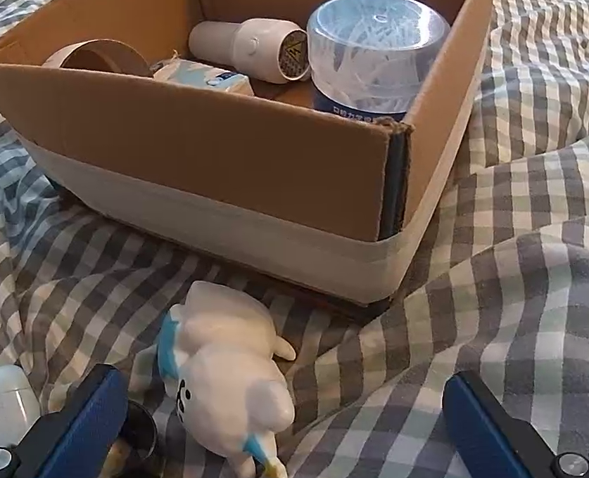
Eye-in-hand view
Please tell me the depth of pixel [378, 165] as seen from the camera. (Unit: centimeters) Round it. Approximately 10 cm
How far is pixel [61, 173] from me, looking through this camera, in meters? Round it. Approximately 0.19 m
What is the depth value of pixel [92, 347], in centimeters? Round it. Approximately 19 cm
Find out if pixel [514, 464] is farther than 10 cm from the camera No
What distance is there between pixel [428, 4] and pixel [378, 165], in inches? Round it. Approximately 7 in
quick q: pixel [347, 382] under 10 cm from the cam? No
